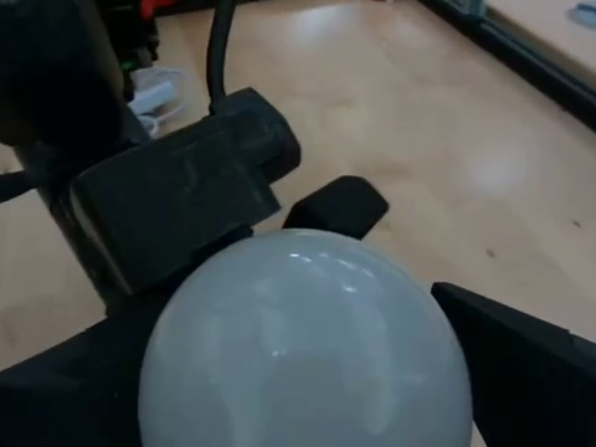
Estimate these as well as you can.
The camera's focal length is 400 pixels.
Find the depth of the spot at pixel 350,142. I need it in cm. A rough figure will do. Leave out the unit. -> 34
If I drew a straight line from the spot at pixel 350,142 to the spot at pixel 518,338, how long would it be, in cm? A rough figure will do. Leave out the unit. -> 28
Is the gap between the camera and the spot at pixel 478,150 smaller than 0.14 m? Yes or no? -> No.
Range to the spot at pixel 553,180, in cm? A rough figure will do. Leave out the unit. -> 32
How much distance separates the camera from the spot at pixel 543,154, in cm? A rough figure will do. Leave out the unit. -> 34
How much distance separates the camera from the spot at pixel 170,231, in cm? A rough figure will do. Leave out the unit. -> 10
